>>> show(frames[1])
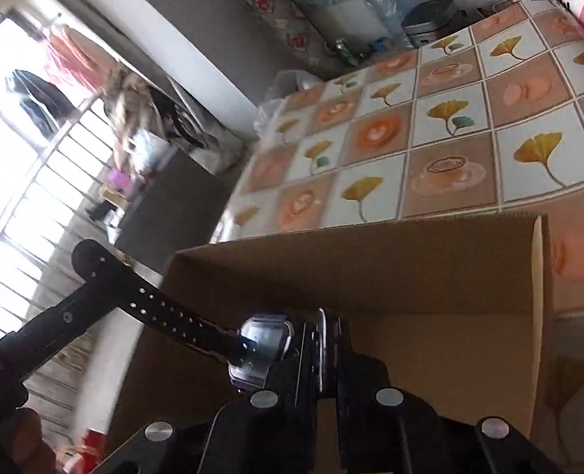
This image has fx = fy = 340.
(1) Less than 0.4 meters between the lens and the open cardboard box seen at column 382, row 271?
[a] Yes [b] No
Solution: [a] Yes
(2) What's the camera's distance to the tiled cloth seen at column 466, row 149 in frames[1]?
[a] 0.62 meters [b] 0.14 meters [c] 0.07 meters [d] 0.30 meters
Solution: [d] 0.30 meters
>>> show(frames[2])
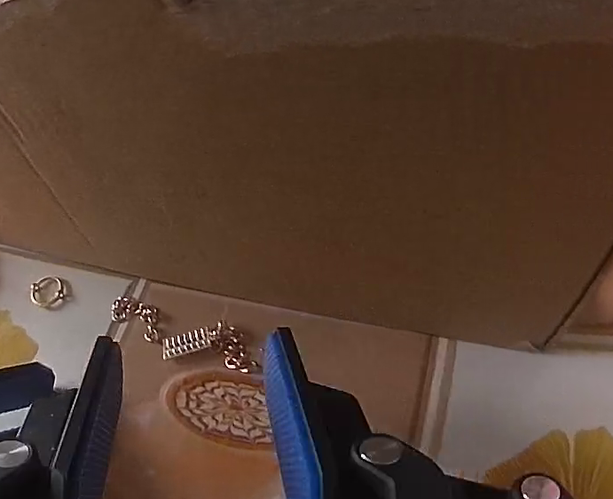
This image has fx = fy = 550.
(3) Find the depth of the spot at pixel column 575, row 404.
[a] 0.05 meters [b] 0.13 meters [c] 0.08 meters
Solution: [b] 0.13 meters
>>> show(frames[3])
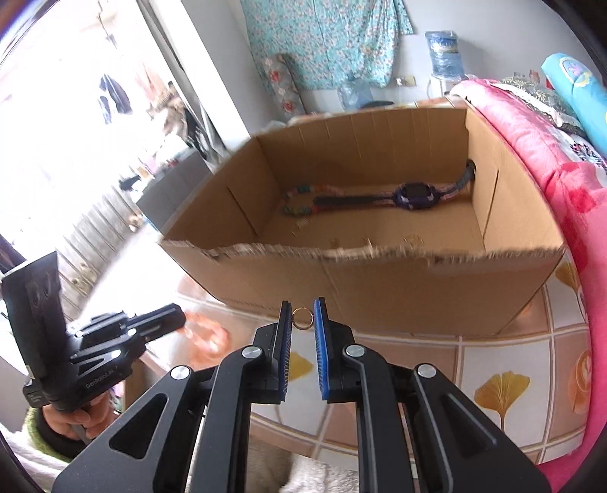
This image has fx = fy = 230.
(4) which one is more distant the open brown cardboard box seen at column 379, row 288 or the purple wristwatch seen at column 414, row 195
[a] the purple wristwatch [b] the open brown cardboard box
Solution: [a] the purple wristwatch
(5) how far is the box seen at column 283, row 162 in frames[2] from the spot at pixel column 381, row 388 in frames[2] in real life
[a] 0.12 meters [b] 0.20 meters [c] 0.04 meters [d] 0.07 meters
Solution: [d] 0.07 meters
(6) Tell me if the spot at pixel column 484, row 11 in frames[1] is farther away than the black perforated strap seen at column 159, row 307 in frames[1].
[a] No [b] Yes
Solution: [b] Yes
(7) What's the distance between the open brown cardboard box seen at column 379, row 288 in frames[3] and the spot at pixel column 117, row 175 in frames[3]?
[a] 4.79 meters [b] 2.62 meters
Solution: [b] 2.62 meters
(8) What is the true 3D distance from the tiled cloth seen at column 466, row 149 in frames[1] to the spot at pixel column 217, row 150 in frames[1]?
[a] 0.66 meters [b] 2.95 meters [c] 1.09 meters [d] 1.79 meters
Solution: [d] 1.79 meters
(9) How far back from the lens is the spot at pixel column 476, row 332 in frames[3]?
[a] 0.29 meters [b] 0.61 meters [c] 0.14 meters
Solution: [c] 0.14 meters
